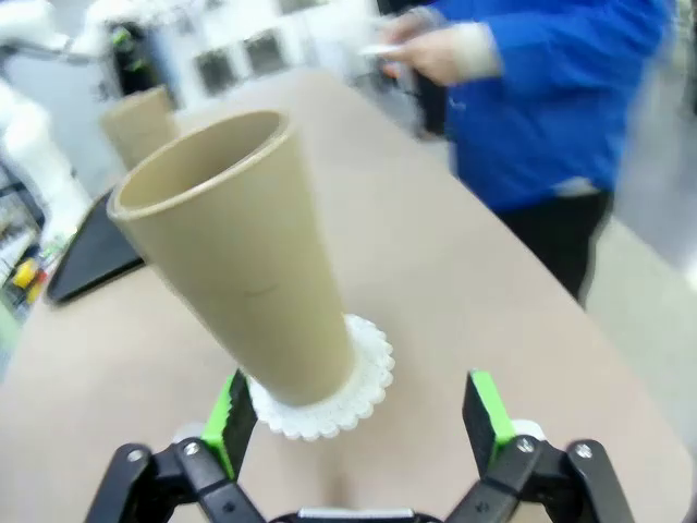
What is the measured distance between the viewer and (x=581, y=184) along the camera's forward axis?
1.629 ft

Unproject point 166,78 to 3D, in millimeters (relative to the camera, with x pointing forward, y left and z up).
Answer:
(3387, 1919, 1965)

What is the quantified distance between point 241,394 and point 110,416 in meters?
0.231

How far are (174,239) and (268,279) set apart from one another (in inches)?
1.65

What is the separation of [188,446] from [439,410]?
153 mm

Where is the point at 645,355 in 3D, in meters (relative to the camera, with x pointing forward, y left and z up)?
(1.025, -0.949, -0.273)

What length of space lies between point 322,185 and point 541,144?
29.9 centimetres

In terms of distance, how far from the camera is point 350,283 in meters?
0.305

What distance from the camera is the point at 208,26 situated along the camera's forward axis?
3234 millimetres

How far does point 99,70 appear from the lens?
307.6 cm

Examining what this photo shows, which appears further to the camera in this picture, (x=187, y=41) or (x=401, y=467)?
(x=187, y=41)

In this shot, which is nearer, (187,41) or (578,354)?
(578,354)

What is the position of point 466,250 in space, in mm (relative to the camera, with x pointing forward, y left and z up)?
(299, -87, 17)

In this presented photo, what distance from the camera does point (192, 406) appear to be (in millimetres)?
256

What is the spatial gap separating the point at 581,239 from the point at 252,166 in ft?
1.979

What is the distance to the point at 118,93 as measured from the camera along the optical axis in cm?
330.2

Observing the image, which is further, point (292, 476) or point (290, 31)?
point (290, 31)

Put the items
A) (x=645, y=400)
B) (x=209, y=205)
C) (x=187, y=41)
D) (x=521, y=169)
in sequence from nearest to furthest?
(x=209, y=205), (x=645, y=400), (x=521, y=169), (x=187, y=41)

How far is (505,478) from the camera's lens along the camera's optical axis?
7.6 cm

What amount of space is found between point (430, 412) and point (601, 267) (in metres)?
1.464

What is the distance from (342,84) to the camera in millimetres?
781

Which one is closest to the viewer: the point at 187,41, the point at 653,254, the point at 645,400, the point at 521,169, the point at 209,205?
the point at 209,205

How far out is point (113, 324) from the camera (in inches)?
14.07
